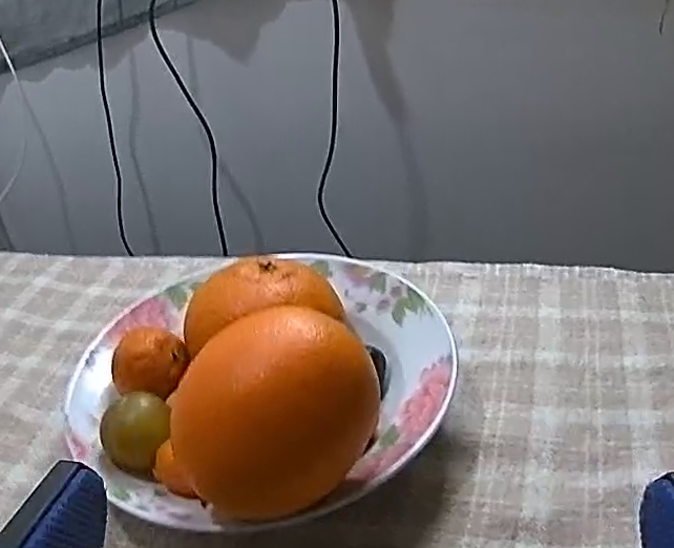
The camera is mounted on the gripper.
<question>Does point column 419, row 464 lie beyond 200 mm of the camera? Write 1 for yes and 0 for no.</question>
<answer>1</answer>
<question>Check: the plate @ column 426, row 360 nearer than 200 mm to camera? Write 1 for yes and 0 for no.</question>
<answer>0</answer>
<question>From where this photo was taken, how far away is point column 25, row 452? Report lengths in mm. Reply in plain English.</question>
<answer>It's 297 mm away.</answer>
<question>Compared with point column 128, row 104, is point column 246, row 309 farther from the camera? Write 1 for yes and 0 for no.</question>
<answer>0</answer>
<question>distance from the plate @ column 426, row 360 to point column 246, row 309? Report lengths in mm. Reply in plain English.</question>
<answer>That's roughly 83 mm.</answer>
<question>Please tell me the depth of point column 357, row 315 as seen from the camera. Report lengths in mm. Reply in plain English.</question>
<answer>It's roughly 332 mm from the lens.</answer>
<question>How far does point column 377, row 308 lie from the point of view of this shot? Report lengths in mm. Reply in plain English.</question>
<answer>Roughly 327 mm.</answer>
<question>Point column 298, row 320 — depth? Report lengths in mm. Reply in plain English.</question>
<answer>216 mm, roughly.</answer>
